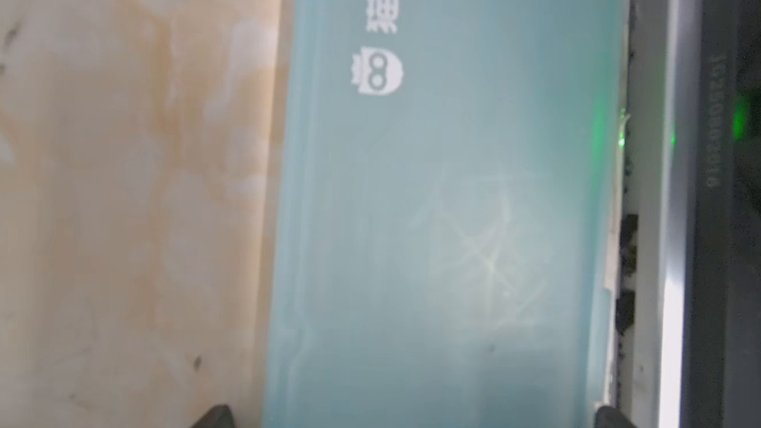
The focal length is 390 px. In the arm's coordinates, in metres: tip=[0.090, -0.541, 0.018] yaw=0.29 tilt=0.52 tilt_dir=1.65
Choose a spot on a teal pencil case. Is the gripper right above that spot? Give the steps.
Teal pencil case: pixel (444, 190)
Spot straight below the gripper: (400, 415)
Error right in the picture ≈ 0.011 m
Error up in the picture ≈ 0.051 m
Picture right, in the arm's axes = (cos(yaw), sin(yaw)) = (cos(0.29), sin(0.29)) = (0.958, 0.286)
Picture up, in the arm's axes = (-sin(yaw), cos(yaw)) = (-0.286, 0.958)
Move = error right · picture right + error up · picture up = 0.011 · (0.958, 0.286) + 0.051 · (-0.286, 0.958) = (-0.004, 0.052) m
Target = tip + move = (0.090, -0.541) + (-0.004, 0.052) = (0.086, -0.489) m
Length of the move = √((-0.004)² + 0.052²) = 0.052 m
Lined up (within 0.02 m)? 0.052 ≥ 0.02, so no
